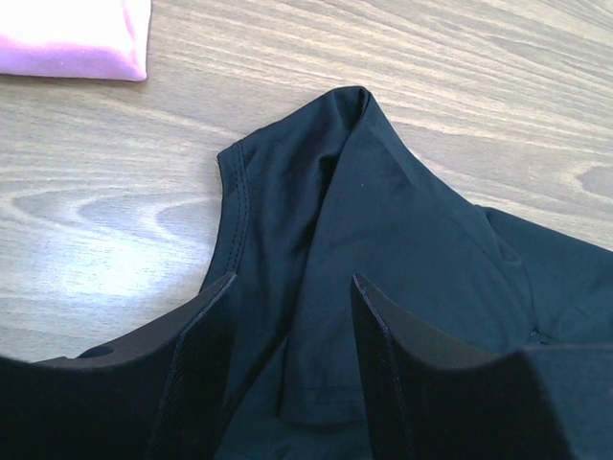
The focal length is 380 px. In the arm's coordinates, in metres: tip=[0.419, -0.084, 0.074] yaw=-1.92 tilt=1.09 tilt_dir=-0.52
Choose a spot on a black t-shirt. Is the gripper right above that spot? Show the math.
Black t-shirt: pixel (329, 200)
Spot straight below the gripper: (265, 288)
Error right in the image ≈ 0.035 m
Error up in the image ≈ 0.050 m
Image right, in the arm's axes = (cos(yaw), sin(yaw)) = (cos(-1.92), sin(-1.92)) = (-0.342, -0.940)
Image up, in the arm's axes = (-sin(yaw), cos(yaw)) = (0.940, -0.342)
Move = error right * image right + error up * image up = 0.035 * (-0.342, -0.940) + 0.050 * (0.940, -0.342) = (0.035, -0.050) m
New position = tip + move = (0.419, -0.084) + (0.035, -0.050) = (0.454, -0.134) m
Distance to move = sqrt(0.035^2 + (-0.050)^2) = 0.061 m
Lined up (within 0.02 m)? 0.061 >= 0.02, so no
